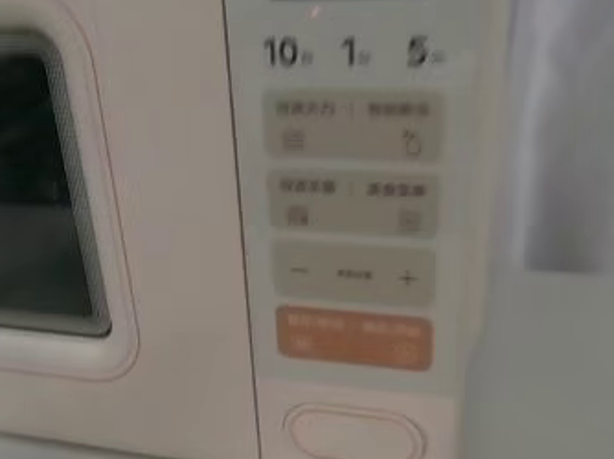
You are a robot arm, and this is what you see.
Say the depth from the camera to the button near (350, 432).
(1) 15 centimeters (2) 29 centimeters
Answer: (2)
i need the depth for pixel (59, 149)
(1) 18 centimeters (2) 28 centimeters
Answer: (2)
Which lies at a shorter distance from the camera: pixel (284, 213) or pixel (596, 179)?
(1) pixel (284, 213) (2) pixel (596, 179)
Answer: (1)
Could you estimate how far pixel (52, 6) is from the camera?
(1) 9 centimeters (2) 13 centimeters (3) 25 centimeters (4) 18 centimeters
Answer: (3)
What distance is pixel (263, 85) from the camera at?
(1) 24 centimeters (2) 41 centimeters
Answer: (1)
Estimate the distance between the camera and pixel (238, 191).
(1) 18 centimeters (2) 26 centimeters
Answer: (2)
